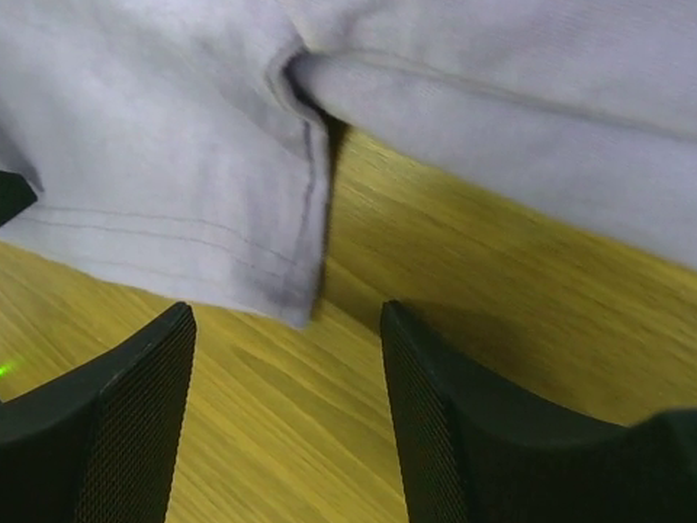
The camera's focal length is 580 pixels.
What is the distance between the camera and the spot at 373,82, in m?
About 0.119 meters from the camera.
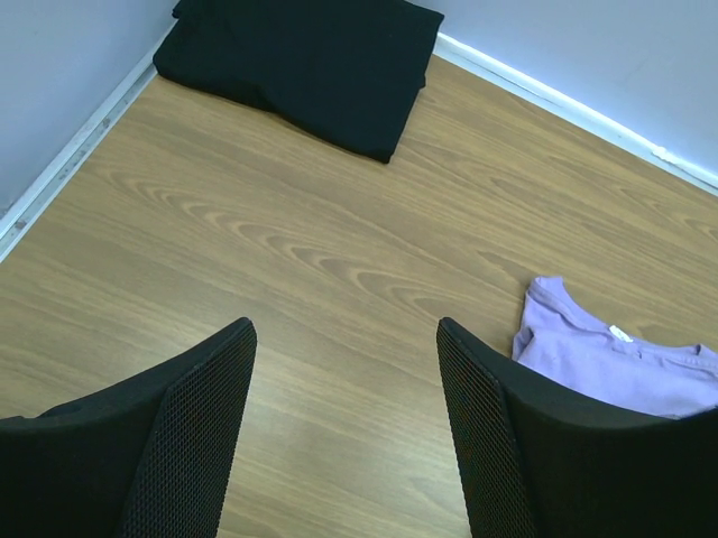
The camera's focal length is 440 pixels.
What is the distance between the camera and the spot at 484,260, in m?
About 0.435 meters from the camera.
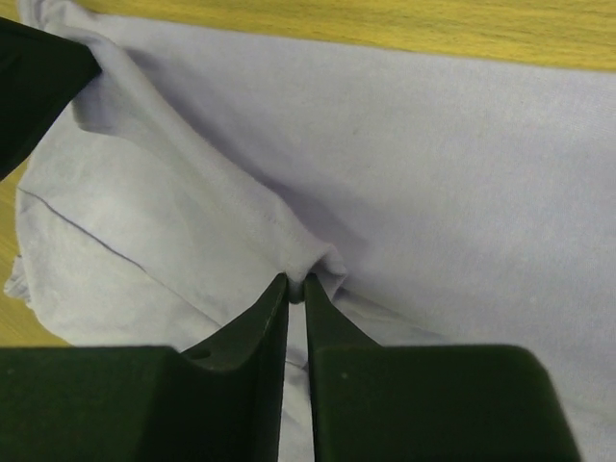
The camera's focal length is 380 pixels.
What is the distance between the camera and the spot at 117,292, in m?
About 0.246 meters from the camera.
